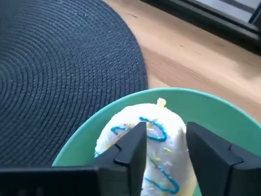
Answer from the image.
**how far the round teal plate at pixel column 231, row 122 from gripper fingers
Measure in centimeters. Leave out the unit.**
9.0

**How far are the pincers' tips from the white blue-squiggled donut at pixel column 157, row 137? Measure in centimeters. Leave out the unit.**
1.0

